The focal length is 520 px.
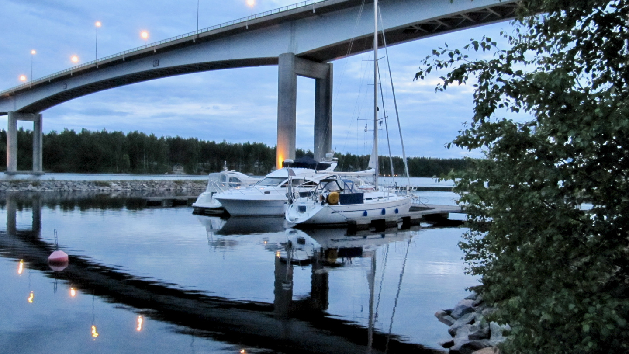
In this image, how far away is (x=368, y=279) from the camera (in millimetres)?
11852

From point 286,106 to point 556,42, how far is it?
33.4 meters

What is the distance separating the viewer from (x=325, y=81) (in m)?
40.0

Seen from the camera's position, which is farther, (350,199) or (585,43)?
(350,199)

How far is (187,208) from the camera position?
31.1 meters

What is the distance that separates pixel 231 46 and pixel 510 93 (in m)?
39.6

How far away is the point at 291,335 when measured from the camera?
7738 millimetres

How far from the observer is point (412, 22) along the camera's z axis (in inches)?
1191

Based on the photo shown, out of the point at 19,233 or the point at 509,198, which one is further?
the point at 19,233

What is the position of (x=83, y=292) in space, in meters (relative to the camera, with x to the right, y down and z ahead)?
(-4.39, 2.20, 9.80)

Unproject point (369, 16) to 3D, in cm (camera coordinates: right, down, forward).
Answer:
(344, -1008, 3234)

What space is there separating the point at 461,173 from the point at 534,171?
820 millimetres

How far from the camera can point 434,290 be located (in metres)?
11.0

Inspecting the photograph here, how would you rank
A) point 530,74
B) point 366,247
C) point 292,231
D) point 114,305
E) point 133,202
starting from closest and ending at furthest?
point 530,74, point 114,305, point 366,247, point 292,231, point 133,202

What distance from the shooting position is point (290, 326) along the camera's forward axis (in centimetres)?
813

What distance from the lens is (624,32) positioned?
3.82 meters

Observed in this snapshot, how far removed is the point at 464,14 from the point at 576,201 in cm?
2704

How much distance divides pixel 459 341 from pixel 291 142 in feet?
99.8

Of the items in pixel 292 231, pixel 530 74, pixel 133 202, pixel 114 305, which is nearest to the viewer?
pixel 530 74

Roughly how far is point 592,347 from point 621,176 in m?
1.16

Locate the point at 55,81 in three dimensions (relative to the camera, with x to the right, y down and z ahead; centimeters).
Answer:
(-3155, -1167, 6272)

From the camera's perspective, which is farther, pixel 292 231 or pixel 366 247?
pixel 292 231

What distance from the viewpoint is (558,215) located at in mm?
3441
